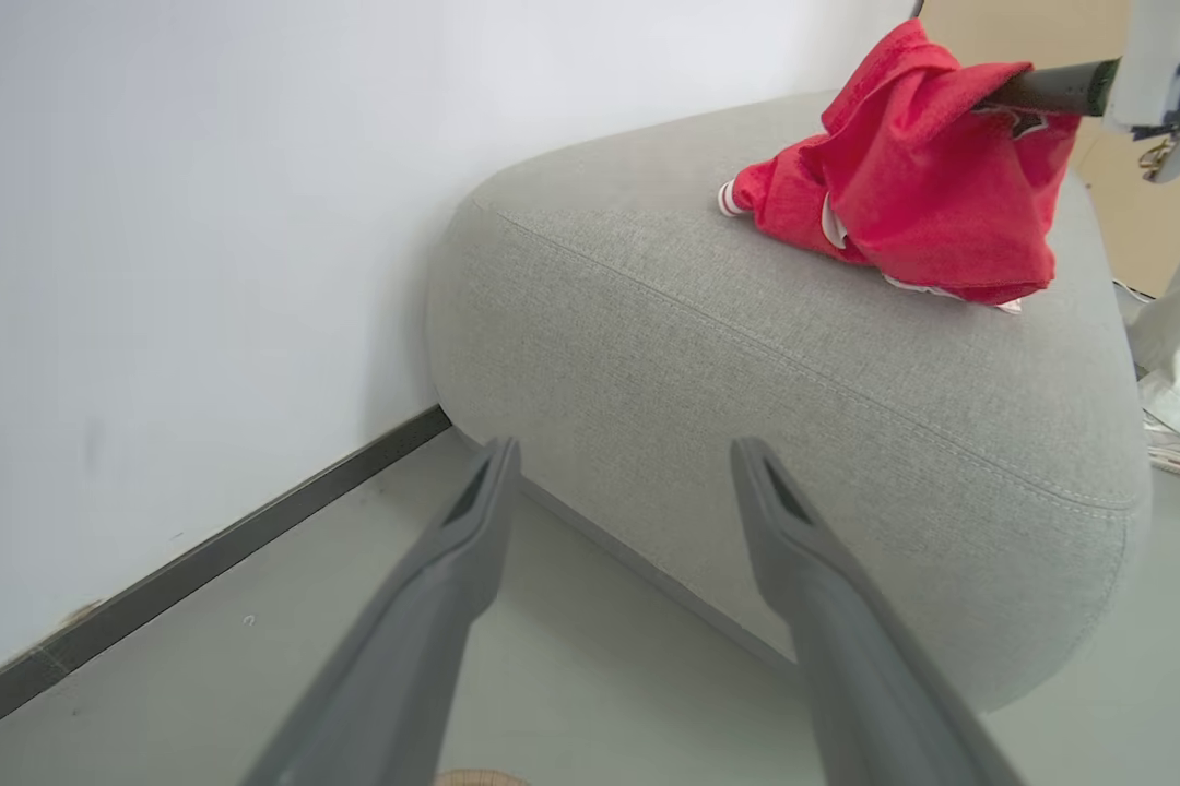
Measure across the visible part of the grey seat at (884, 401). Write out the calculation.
Real size ≈ 49.8 cm
Edge pixels: (438, 255), (1149, 488)
Size in the image = √((1149 − 438)² + (488 − 255)²) = 748 px
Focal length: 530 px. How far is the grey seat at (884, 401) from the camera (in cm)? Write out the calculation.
Distance from the camera = focal length × real size / size in the image = 530 × 49.8 / 748 = 35.3 cm
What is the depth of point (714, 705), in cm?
47.1
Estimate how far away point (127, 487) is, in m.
0.371
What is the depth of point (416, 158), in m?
0.430
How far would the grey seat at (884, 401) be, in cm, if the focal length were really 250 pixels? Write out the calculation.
Distance from the camera = focal length × real size / size in the image = 250 × 49.8 / 748 = 16.6 cm
